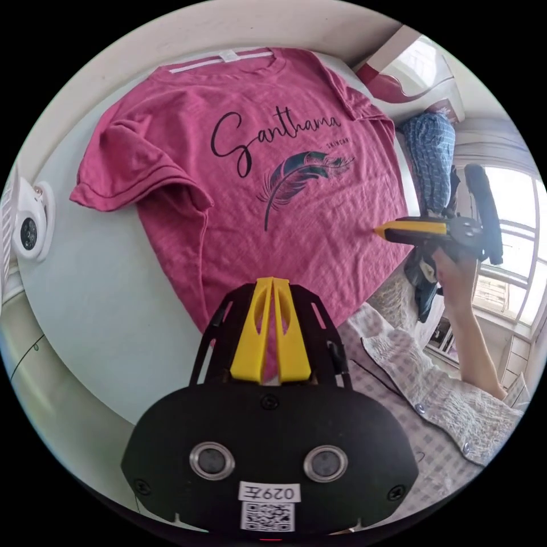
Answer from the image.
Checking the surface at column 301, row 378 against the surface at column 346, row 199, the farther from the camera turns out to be the surface at column 346, row 199.
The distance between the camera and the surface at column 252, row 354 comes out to 68 millimetres.
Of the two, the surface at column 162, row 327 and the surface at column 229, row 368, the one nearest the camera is the surface at column 229, row 368.
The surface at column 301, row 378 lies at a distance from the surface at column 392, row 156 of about 500 millimetres.
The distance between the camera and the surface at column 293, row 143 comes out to 198 millimetres.
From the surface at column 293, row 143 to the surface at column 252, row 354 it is 281 millimetres.
